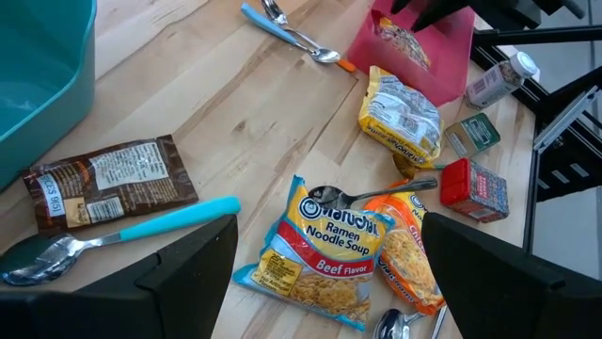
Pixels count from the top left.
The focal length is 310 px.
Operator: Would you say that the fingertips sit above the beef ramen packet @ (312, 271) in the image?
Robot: yes
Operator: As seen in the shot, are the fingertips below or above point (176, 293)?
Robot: above
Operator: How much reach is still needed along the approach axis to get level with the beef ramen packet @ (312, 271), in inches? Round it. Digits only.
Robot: 5
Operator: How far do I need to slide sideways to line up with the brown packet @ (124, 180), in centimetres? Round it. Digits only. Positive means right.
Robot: -17
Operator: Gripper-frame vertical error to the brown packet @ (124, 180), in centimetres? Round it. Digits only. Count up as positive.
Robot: -5
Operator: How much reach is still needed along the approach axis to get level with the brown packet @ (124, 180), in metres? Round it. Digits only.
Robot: 0.16
